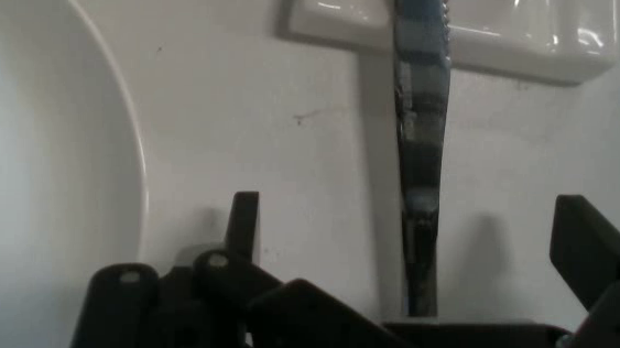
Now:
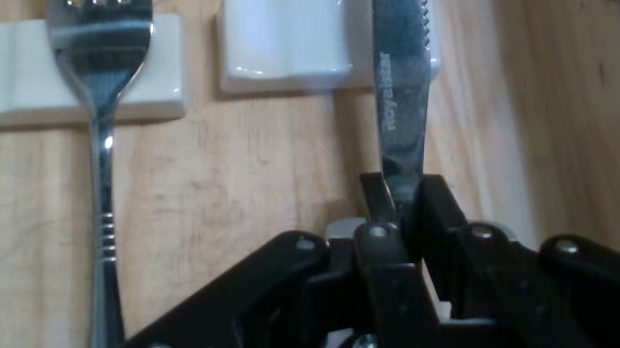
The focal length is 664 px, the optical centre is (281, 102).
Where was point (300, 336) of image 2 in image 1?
out of view
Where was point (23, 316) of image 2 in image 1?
out of view
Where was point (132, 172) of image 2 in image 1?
out of view
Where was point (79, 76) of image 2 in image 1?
out of view
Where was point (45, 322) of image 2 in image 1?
out of view
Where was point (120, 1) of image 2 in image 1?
out of view
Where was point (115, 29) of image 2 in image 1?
out of view
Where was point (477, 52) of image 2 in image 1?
out of view
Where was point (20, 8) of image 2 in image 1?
out of view
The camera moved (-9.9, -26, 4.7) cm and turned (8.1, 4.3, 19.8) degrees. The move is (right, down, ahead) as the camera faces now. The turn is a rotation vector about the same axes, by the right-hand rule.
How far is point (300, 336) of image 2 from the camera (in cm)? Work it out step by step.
In image 1: out of view, so can't triangulate
Estimated depth: about 13.2 cm
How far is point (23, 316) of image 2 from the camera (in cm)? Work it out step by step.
In image 1: out of view, so can't triangulate
Estimated depth: about 20.0 cm
